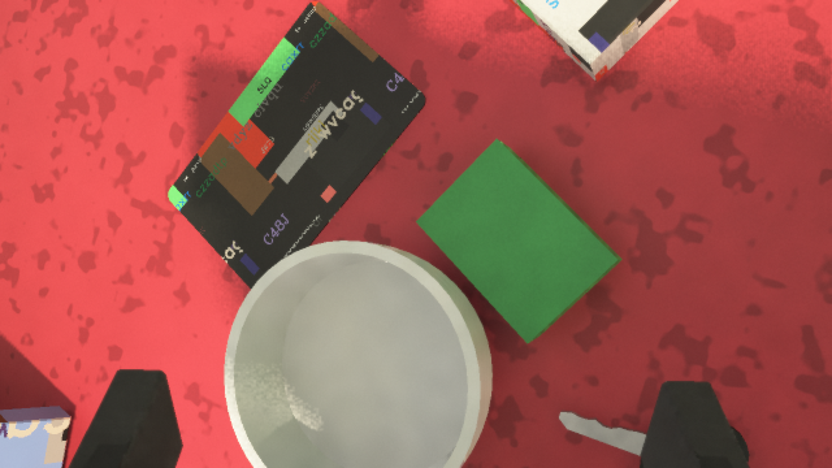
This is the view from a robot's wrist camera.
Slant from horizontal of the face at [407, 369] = 0 degrees
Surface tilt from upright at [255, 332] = 3 degrees
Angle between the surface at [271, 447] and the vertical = 2 degrees
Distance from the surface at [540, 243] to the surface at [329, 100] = 8.7 centimeters
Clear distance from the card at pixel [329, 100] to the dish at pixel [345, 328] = 1.1 centimeters
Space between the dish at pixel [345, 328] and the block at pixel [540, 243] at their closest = 0.4 centimeters
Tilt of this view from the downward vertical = 20 degrees
